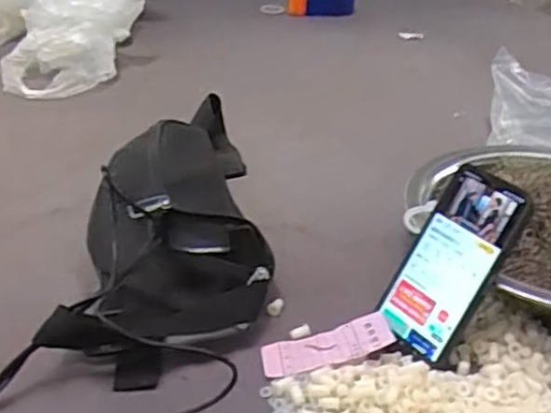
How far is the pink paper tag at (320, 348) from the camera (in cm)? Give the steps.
Opposite edges: (263, 368), (390, 329)
Real size across the view ≈ 10.5 cm
Apparent size = √((390 − 263)² + (368 − 329)²) = 133 px
Focal length ≈ 700 px
Distance = focal length × real size ÷ apparent size = 700 × 10.5 ÷ 133 = 55.3 cm
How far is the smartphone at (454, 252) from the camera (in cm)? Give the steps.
Opposite edges: (501, 178), (401, 350)
Real size across the view ≈ 15.8 cm
Apparent size = √((501 − 401)² + (350 − 178)²) = 199 px
Distance = focal length × real size ÷ apparent size = 700 × 15.8 ÷ 199 = 55.6 cm
